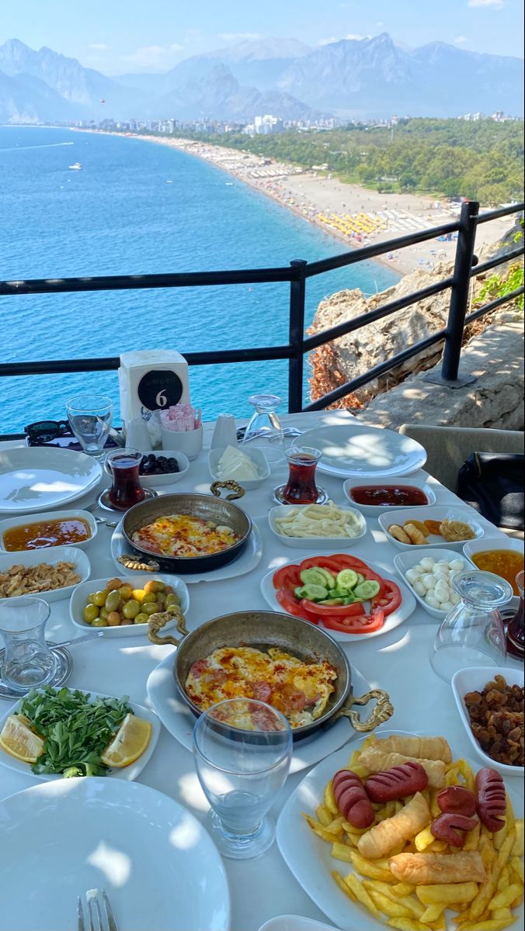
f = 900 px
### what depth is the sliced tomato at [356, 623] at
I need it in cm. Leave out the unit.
113.6

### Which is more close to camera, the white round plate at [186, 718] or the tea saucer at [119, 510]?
white round plate

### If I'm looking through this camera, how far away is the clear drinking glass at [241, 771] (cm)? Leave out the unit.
82.9

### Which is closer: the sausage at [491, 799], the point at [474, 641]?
sausage at [491, 799]

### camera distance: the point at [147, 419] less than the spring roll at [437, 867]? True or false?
false

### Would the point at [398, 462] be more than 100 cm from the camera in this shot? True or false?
true

